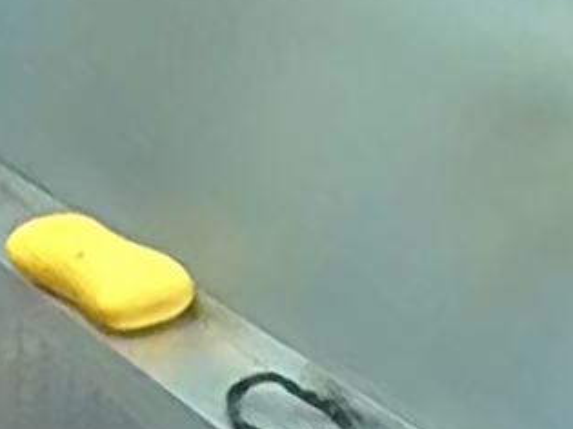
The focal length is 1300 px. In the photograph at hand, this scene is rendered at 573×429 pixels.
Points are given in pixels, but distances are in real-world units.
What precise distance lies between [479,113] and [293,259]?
0.192 meters

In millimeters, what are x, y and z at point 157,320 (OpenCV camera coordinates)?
(-55, 45, 553)

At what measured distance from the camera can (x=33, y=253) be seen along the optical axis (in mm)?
554

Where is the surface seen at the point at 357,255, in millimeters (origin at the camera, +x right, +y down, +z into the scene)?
(59, 34, 1096)

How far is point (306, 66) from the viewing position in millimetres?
1093

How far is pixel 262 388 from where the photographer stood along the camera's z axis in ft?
1.645

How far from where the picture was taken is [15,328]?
113.8cm

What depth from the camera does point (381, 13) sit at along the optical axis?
41.76 inches

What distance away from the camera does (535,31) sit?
104.8 cm

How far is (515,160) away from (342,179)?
0.504 ft

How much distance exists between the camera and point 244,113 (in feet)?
3.665

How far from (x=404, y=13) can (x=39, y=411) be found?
19.05 inches

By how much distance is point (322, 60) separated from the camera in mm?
1093

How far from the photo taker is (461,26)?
105.4 centimetres

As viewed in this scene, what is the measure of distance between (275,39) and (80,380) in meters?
0.361

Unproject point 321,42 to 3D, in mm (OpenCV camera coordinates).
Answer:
(28, -142, 1085)
